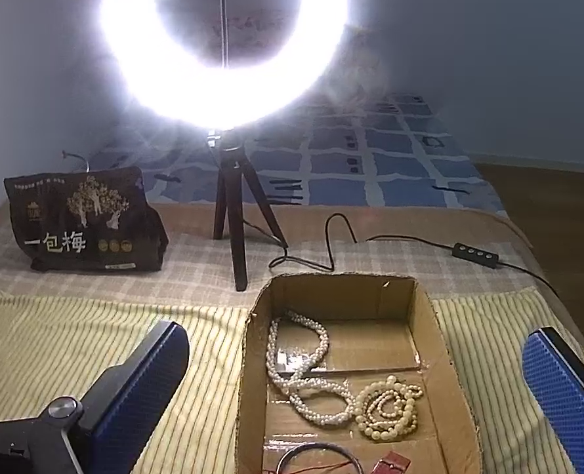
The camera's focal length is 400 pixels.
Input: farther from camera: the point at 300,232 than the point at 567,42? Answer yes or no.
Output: No.
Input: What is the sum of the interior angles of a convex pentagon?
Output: The interior angles of a convex pentagon add up to 540 degrees.
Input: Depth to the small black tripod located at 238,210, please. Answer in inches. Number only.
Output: 20.2
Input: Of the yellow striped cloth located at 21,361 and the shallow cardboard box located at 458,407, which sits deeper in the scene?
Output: yellow striped cloth
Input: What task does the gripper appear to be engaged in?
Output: Handling jewellery in a box
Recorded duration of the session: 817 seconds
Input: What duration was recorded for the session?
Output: 817 seconds
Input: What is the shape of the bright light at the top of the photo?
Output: The visible part of the light is a curved ring.
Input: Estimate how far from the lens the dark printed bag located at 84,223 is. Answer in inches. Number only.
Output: 20.3
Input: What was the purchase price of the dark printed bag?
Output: The photo cannot show this
